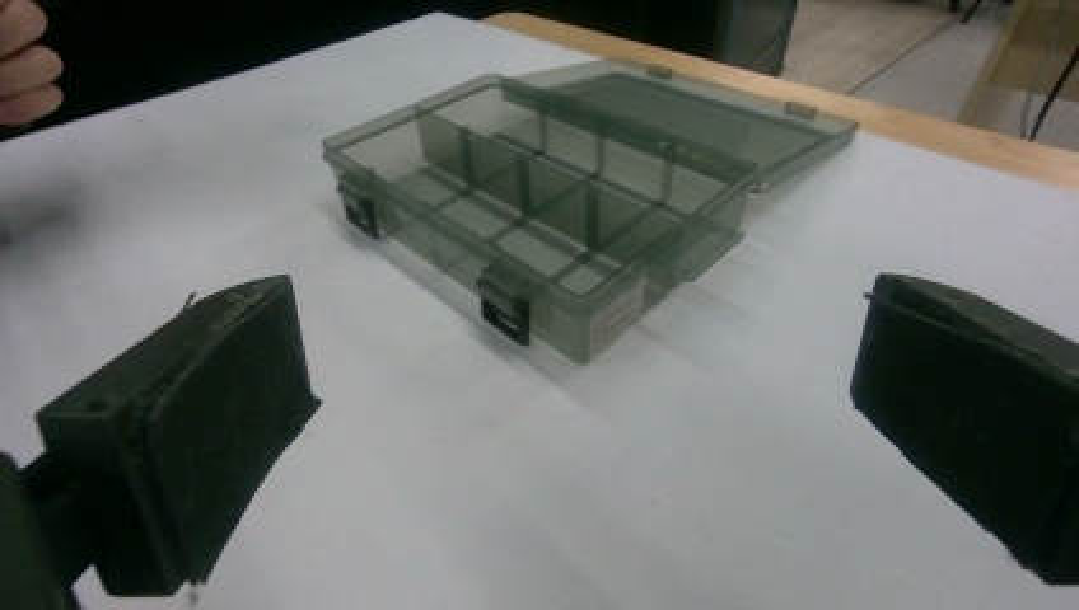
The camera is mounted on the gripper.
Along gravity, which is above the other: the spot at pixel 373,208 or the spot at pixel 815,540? the spot at pixel 373,208
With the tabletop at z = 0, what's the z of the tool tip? 9.8 cm
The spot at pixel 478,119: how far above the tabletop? 1.9 cm
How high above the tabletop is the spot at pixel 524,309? 2.4 cm
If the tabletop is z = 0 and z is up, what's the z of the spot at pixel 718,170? 3.2 cm
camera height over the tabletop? 18.0 cm
